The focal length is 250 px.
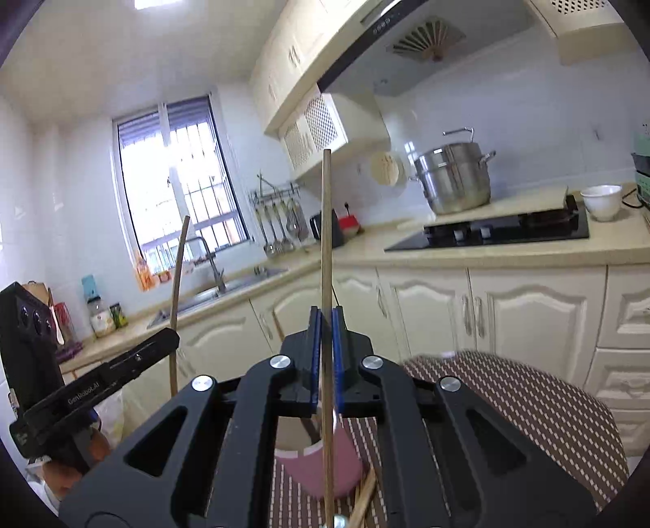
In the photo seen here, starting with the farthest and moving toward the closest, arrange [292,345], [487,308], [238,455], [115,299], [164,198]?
1. [164,198]
2. [115,299]
3. [487,308]
4. [292,345]
5. [238,455]

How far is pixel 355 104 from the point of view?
120.3 cm

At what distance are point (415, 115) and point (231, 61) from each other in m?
1.341

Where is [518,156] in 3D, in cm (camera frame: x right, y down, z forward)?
(79.2, -38.8, 75.5)

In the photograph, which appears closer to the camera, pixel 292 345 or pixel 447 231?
pixel 292 345

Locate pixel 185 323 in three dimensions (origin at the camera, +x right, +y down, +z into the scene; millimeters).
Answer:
(-615, 314, 935)

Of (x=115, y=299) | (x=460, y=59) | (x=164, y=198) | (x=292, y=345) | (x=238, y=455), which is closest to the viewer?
(x=238, y=455)

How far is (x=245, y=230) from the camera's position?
1729 mm

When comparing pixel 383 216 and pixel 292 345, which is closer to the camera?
pixel 292 345

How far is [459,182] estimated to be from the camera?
756mm

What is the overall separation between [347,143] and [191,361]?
51.25 inches

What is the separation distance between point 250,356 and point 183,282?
73.0 cm

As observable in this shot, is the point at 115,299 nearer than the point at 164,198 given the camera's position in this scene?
Yes

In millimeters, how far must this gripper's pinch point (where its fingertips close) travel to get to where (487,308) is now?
637

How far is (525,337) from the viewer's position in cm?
47.9

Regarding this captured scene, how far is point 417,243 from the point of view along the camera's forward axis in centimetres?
89.9

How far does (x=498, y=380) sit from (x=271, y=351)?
3.420 ft

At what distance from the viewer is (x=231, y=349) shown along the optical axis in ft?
3.363

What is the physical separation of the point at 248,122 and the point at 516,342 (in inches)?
79.15

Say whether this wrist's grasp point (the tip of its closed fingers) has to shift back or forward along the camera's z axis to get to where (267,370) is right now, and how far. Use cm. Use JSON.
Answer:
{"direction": "back", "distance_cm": 5.7}

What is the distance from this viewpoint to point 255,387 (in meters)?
0.063

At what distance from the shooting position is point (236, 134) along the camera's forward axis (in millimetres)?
1625

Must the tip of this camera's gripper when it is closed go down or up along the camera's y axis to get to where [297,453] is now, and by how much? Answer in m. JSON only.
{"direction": "down", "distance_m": 0.142}

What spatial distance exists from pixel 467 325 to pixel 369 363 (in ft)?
2.394

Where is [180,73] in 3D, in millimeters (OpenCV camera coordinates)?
(-1026, -1242, 1199)

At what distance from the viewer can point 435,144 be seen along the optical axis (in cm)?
109.3

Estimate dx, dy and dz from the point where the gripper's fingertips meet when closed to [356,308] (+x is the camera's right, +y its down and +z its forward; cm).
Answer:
(14.2, 23.8, 104.3)
